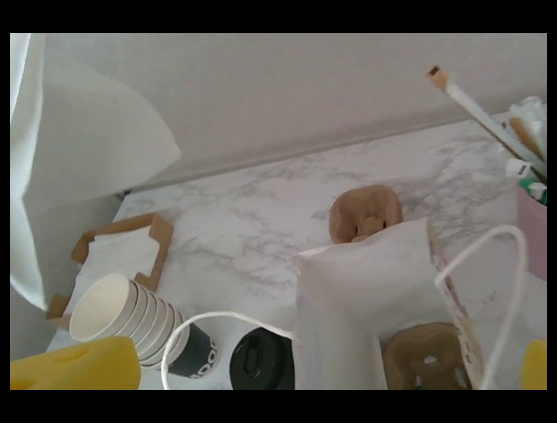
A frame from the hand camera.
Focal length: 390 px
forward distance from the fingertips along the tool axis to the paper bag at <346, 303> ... 25 centimetres
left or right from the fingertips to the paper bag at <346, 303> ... right
